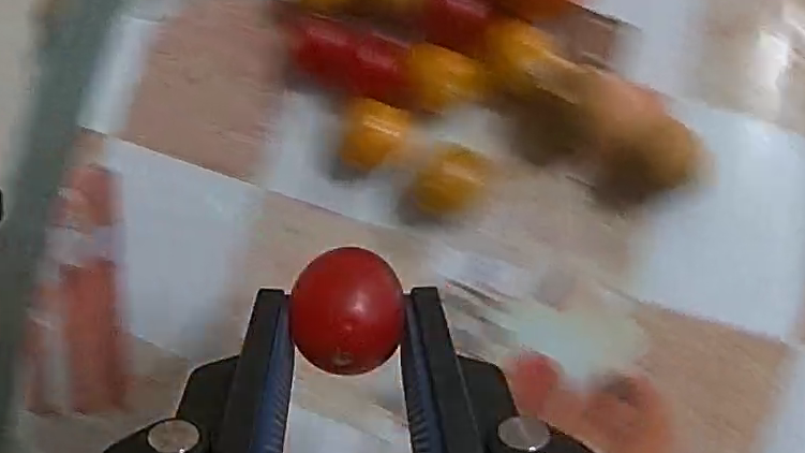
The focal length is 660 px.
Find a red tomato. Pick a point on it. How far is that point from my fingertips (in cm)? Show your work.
Where the fingertips would meet: at (349, 326), depth ≈ 12.9 cm
Red tomato: at (344, 306), depth ≈ 10.7 cm
Ahead = object depth − fingertip depth = 10.7 − 12.9 = -2.2 cm
Right of the fingertips ≈ -0.1 cm
Down from the fingertips ≈ -1.0 cm
Distance = √(ahead² + right² + down²) = √((-2.2)² + (-0.1)² + (-1.0)²) = 2.4 cm
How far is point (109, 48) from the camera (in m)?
0.248
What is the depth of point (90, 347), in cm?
22.8
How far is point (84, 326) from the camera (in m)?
0.230
